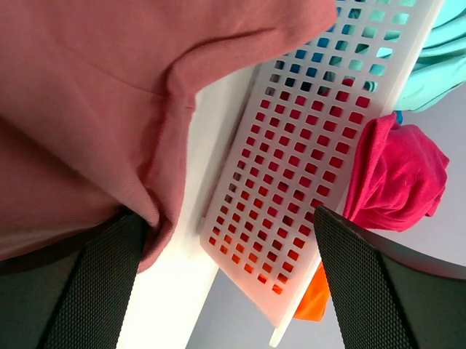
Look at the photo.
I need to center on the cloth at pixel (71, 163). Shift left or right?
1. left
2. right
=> 1.
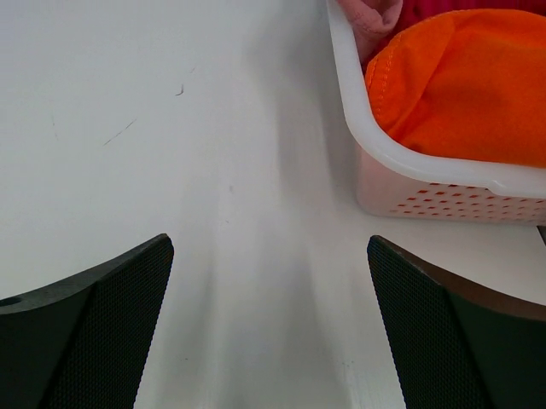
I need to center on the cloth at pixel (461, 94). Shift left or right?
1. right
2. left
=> 1.
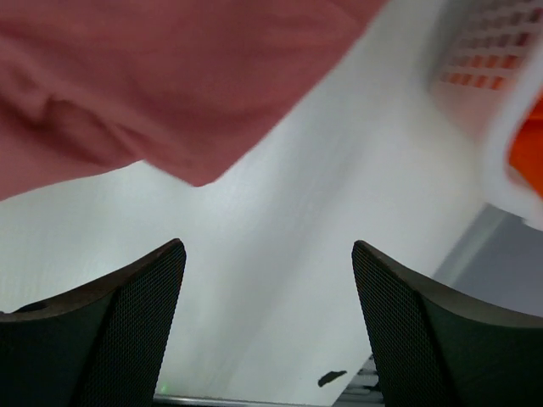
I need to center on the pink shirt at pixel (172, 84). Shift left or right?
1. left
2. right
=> 1.
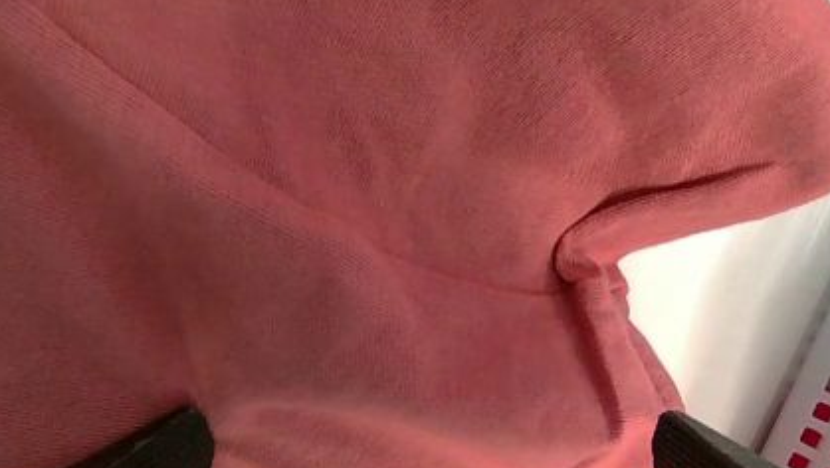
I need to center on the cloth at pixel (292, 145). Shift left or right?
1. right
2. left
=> 2.
